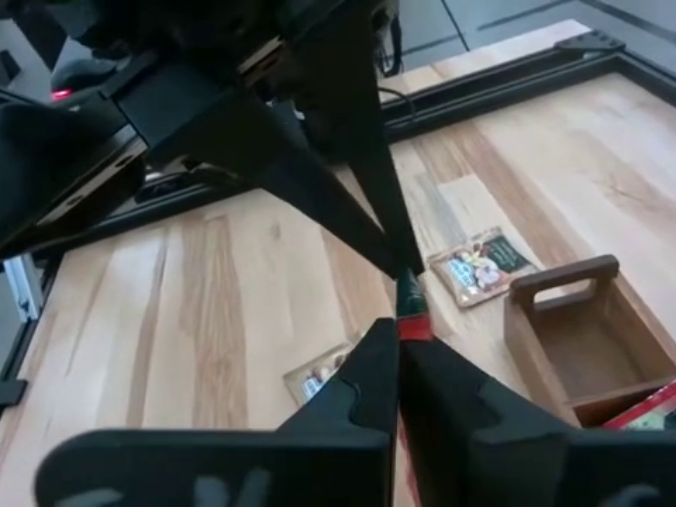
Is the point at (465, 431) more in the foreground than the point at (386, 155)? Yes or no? yes
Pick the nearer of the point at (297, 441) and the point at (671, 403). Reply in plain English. Looking at the point at (297, 441) and the point at (671, 403), what sits nearer the lens is the point at (297, 441).
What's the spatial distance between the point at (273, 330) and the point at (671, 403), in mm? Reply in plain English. The actual distance between the point at (273, 330) and the point at (671, 403) is close to 288 millimetres.
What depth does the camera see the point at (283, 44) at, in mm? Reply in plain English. In camera coordinates, the point at (283, 44) has a depth of 126 millimetres.
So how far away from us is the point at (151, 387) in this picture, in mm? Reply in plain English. The point at (151, 387) is at a depth of 394 millimetres.
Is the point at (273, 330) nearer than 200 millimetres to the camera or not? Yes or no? no
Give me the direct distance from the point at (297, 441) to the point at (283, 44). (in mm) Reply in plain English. From the point at (297, 441) to the point at (283, 44) it is 116 millimetres.
